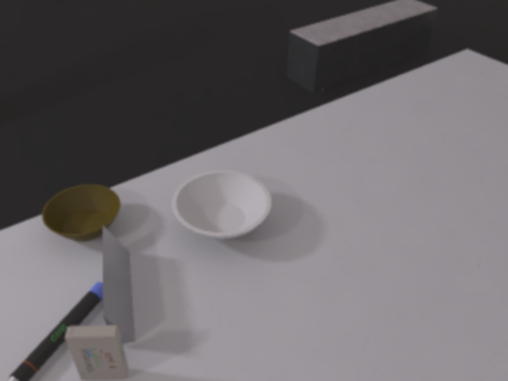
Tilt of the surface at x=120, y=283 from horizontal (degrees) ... 65°
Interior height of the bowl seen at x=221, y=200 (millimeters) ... 27 mm
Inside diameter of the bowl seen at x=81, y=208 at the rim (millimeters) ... 83 mm
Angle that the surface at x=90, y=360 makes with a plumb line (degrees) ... 0°
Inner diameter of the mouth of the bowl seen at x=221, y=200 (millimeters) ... 104 mm
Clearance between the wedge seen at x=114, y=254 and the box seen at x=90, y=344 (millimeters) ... 23 mm
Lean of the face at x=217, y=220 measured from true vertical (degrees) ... 90°
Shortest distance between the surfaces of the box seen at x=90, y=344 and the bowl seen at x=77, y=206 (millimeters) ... 142 mm
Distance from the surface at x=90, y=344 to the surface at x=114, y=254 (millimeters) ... 126 mm
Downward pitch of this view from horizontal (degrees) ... 40°
